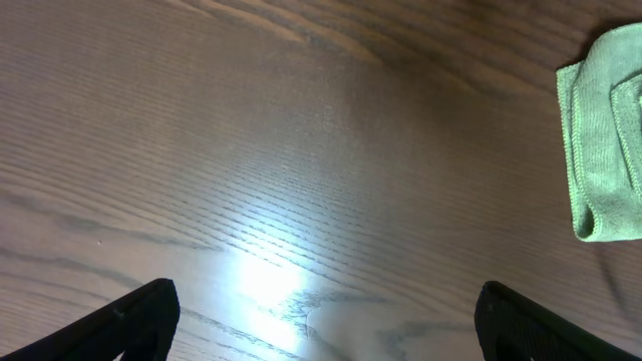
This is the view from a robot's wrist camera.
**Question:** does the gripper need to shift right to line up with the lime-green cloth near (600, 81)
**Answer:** Yes.

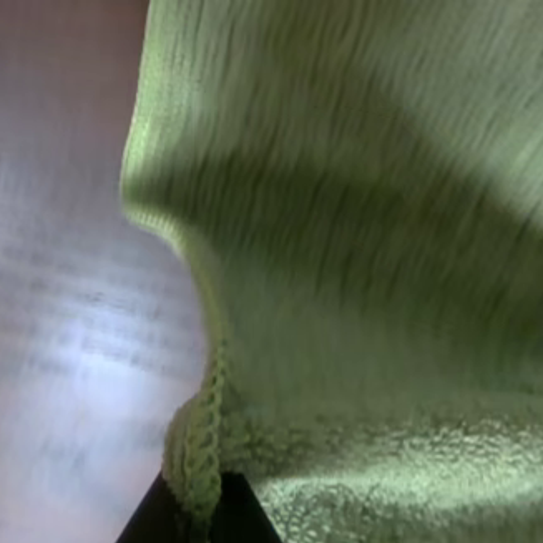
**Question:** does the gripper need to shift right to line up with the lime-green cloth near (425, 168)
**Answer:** Yes.

